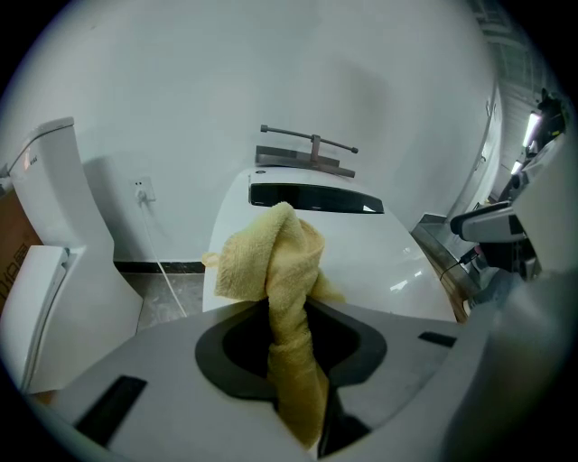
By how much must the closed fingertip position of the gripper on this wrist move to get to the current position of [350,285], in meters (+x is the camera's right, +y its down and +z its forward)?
(0.065, 0.012, 0.038)

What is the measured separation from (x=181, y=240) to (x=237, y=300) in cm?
56.1

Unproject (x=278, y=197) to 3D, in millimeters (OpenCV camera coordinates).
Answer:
(-17, -55, 219)

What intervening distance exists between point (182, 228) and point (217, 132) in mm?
361

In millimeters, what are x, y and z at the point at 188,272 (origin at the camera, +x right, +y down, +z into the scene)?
(-503, 206, 578)

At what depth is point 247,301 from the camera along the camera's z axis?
0.08 meters

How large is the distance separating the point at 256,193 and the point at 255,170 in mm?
97

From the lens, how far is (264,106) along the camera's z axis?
288 millimetres

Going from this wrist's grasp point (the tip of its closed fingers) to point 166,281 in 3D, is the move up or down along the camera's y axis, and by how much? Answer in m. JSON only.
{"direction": "down", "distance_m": 0.198}

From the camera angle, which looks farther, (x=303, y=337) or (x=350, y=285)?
(x=350, y=285)

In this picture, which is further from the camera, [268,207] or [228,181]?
[228,181]

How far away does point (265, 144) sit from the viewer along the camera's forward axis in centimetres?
35.5

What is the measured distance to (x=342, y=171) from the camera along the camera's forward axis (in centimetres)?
36.4

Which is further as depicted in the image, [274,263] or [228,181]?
[228,181]

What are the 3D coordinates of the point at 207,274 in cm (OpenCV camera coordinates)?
(-8.6, 4.6, 12.8)

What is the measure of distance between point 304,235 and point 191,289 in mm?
704

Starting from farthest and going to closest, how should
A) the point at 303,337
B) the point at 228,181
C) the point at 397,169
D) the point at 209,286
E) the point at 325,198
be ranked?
the point at 397,169
the point at 228,181
the point at 325,198
the point at 209,286
the point at 303,337

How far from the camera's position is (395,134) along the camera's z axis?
1.339ft

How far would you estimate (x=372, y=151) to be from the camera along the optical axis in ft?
1.45

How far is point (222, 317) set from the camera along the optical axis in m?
0.06

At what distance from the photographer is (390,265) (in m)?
0.18

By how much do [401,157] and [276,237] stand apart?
0.74 meters

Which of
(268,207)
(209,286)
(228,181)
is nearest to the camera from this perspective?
(209,286)

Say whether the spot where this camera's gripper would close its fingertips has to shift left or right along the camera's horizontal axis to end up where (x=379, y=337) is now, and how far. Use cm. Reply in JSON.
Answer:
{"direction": "right", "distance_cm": 2.8}

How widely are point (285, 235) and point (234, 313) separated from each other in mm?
57

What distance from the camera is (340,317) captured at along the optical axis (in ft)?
0.20

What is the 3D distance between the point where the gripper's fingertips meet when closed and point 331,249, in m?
0.09
